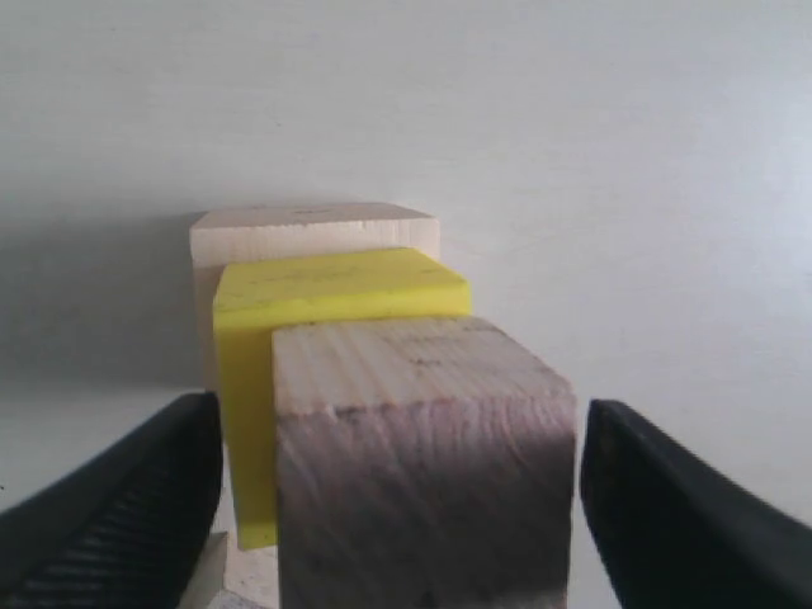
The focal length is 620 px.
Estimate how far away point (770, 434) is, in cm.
35.6
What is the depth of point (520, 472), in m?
0.107
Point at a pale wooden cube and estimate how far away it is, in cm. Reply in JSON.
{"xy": [230, 235], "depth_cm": 19.3}
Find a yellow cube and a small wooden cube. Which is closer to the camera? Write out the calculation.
Yellow cube: at (376, 284), depth ≈ 15.5 cm
Small wooden cube: at (426, 430), depth ≈ 10.2 cm
Compare the depths: 10.2 < 15.5
Closer to the camera: small wooden cube
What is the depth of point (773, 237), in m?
0.335
